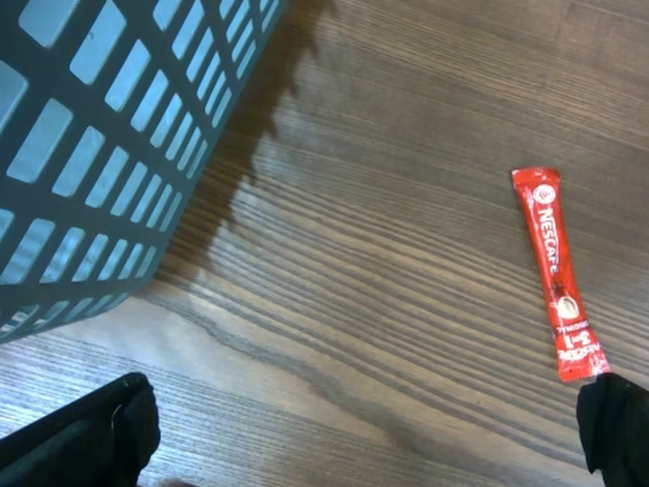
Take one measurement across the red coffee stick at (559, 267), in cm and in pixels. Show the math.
True span ~ 15.3 cm
Edges: (536, 168), (586, 377)
Apparent span = sqrt((586 - 536)**2 + (377 - 168)**2) = 215 px
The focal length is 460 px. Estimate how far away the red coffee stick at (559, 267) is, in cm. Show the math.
Distance from the camera = focal length * true span / apparent span = 460 * 15.3 / 215 = 32.7 cm
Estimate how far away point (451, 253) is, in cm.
32.9
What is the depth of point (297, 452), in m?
0.304
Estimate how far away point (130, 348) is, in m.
0.306
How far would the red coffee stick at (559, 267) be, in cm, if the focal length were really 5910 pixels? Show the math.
Distance from the camera = focal length * true span / apparent span = 5910 * 15.3 / 215 = 420.6 cm
